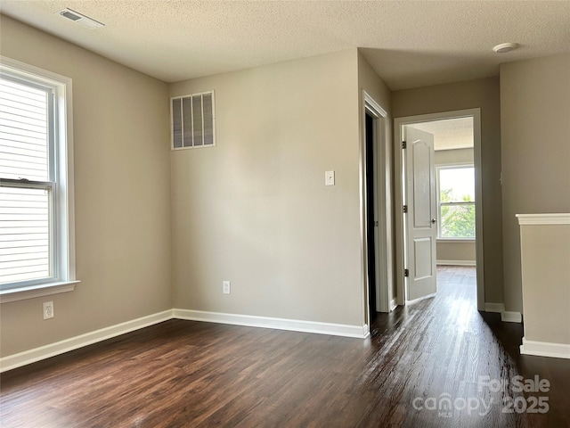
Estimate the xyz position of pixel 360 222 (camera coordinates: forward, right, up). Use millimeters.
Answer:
(3424, 628, -71)

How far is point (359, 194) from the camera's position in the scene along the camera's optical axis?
3.41 m

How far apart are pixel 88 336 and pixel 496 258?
395cm

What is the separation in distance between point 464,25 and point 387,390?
2595mm

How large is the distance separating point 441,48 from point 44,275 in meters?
3.65

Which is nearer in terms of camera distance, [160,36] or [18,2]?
[18,2]

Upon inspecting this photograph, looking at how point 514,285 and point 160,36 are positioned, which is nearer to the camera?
point 160,36

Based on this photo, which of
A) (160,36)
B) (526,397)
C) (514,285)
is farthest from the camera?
(514,285)

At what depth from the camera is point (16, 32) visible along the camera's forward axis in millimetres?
2840

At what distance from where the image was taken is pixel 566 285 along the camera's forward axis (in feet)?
9.22

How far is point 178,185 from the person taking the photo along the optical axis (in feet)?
13.9

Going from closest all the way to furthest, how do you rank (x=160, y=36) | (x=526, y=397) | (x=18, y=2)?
(x=526, y=397) → (x=18, y=2) → (x=160, y=36)

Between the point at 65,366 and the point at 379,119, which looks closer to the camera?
the point at 65,366

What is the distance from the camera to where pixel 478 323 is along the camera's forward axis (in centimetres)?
378

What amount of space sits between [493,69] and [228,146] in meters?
2.71

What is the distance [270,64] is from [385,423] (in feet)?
9.97

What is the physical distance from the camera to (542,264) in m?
2.87

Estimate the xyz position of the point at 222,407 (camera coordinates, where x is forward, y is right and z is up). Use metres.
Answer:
(2.13, -0.33, -1.01)

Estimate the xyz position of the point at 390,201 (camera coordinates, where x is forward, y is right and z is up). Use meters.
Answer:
(4.55, 1.17, 0.14)

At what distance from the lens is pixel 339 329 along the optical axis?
136 inches

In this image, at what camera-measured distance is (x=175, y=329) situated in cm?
373

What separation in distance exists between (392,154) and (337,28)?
6.50ft

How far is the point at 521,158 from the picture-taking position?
379 centimetres
